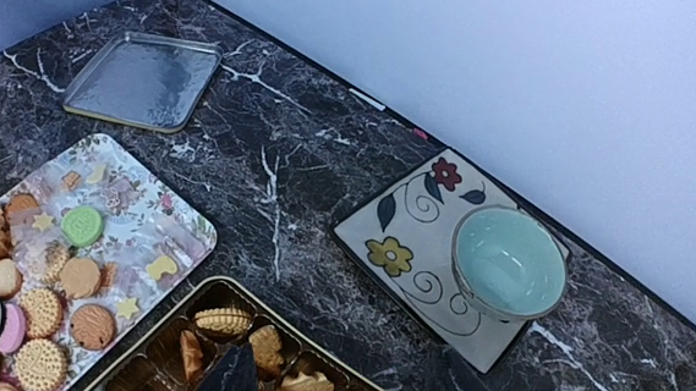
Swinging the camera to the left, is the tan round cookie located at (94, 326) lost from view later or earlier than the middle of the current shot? later
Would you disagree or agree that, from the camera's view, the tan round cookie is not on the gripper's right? agree
